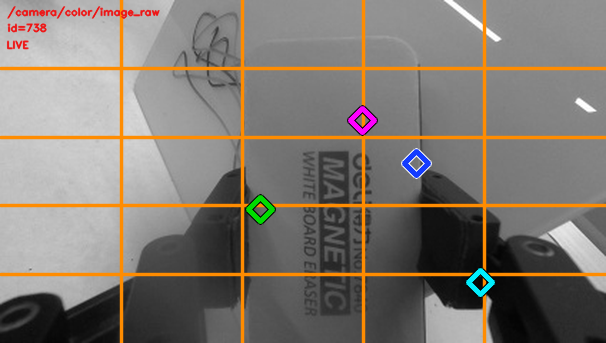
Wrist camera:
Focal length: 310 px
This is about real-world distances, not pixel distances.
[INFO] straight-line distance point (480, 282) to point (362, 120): 1.9 in
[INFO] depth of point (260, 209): 3.4 in
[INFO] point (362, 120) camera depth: 3.3 in
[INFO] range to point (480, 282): 2.8 in
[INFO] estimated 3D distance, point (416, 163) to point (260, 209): 1.7 in
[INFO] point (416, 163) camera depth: 3.3 in
